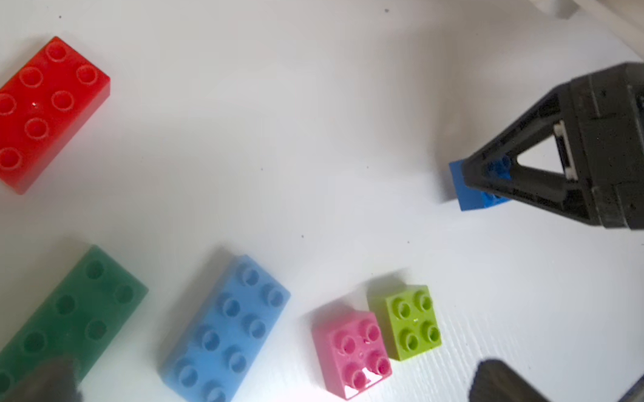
**Could you estimate how far the light blue brick at pixel column 227, row 336 is from the camera?**
The distance from the camera to the light blue brick at pixel column 227, row 336 comes out to 194mm.

**Could you estimate how far the green long brick at pixel column 62, row 322 is from the camera?**
The distance from the camera to the green long brick at pixel column 62, row 322 comes out to 160mm.

**Could you estimate how far pixel column 481, row 236 is from the camera?**
The distance from the camera to pixel column 481, row 236 comes out to 309mm.

**Could you estimate how far pixel column 413, row 233 is from the camera?**
The distance from the camera to pixel column 413, row 233 comes out to 280mm.

**Could you estimate how far pixel column 461, row 83 is from the camera?**
The distance from the camera to pixel column 461, row 83 comes out to 327mm.

**Could you estimate how far pixel column 217, row 122 is from the camera?**
The distance from the camera to pixel column 217, row 122 comes out to 225mm.

